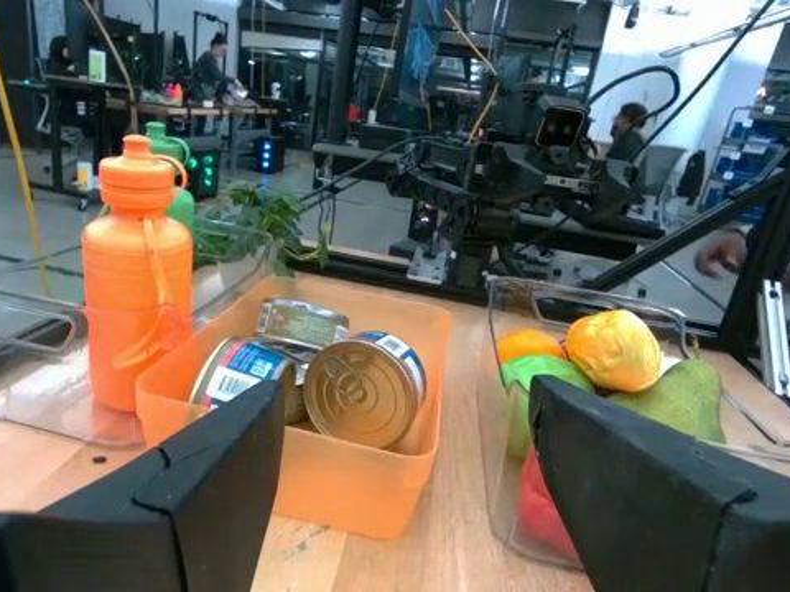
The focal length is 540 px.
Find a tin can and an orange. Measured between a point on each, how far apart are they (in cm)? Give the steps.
Tin can: pixel (297, 323), depth ≈ 45.8 cm
Orange: pixel (527, 342), depth ≈ 44.8 cm
Difference in the image plane ≈ 19.5 cm
Depth difference = 45.8 − 44.8 = 1.0 cm
Distance = √(difference in the image plane² + depth difference²) = √(19.5² + 1.0²) = 19.5 cm
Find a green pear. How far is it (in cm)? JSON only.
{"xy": [677, 402], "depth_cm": 34.8}
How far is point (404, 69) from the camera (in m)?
1.194
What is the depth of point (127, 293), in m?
0.350
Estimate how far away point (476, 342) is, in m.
0.625
